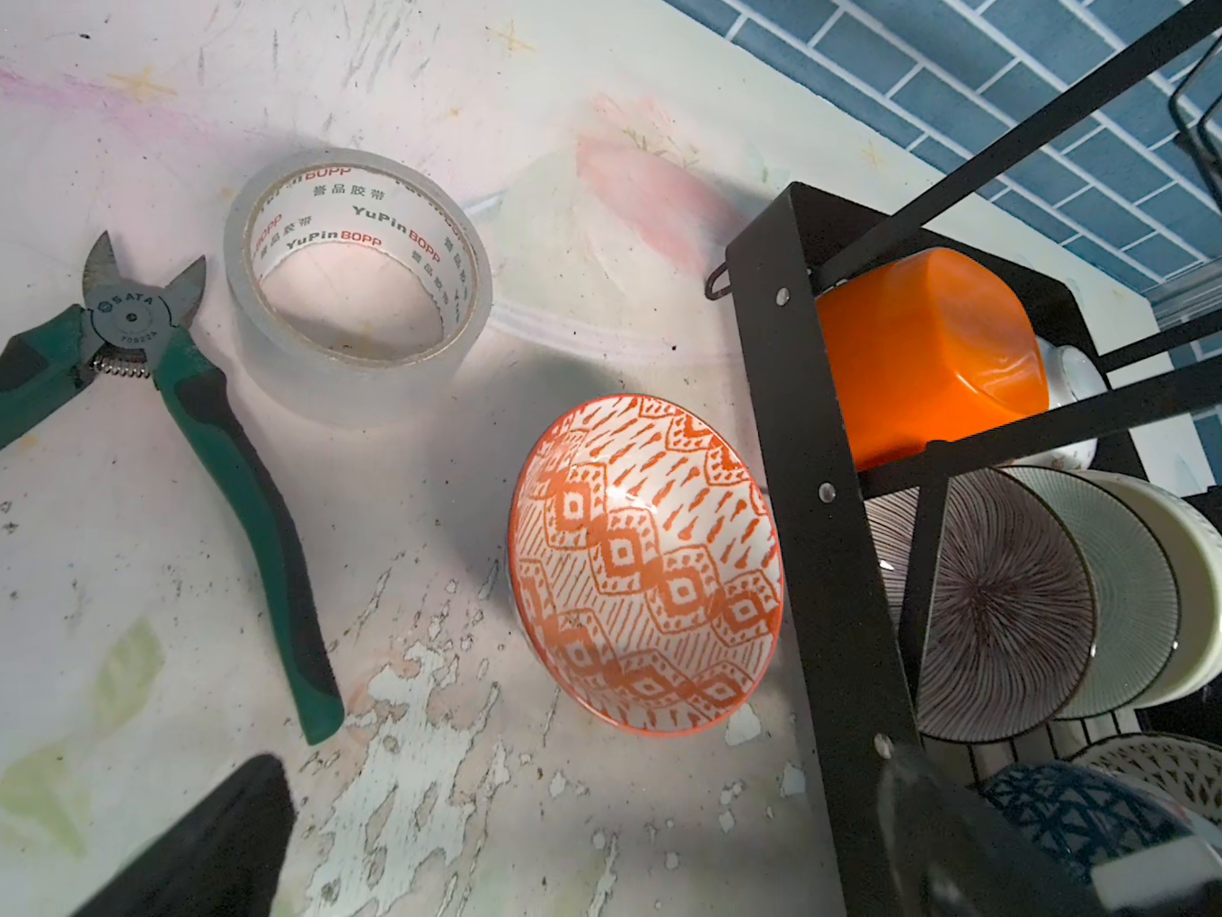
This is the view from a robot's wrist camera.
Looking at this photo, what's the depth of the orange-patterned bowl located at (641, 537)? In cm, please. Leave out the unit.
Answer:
27.5
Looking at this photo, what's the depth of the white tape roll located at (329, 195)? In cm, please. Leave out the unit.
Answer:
24.1
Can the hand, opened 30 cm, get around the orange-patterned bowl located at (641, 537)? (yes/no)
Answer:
Yes
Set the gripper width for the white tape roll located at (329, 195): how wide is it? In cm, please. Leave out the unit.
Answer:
9.0
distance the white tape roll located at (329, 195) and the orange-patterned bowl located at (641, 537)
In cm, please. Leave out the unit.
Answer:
18.8
